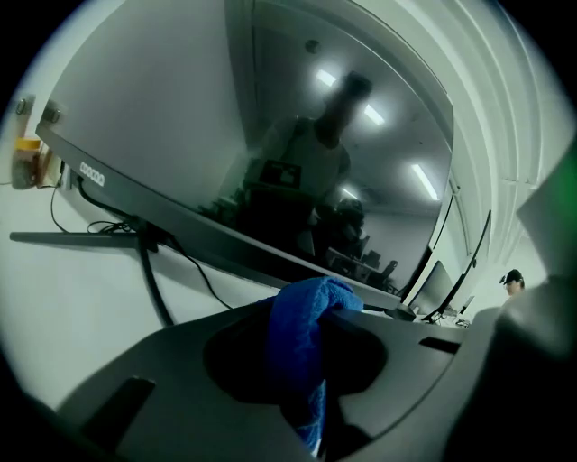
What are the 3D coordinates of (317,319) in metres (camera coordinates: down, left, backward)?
(0.053, -0.017, -0.074)

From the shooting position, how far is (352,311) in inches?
2.99

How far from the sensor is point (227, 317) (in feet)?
0.218

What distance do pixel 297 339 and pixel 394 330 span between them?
2.00 inches

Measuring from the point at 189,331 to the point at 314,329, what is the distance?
66 mm

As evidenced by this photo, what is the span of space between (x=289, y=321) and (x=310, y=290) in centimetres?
2.3

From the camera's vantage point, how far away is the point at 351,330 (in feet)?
0.184

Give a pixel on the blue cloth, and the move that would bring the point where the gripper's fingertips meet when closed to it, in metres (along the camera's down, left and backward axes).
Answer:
(302, 343), offset (0.008, 0.001, 0.047)

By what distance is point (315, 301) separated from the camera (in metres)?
0.076

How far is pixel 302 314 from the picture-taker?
0.072 m

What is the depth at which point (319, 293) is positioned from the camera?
81mm

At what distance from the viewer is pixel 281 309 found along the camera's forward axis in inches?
3.10

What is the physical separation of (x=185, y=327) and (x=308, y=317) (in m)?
0.066

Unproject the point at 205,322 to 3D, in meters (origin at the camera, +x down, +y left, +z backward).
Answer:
(0.047, 0.045, -0.057)

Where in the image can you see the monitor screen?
(270,144)

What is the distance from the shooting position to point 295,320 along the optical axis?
0.071 meters
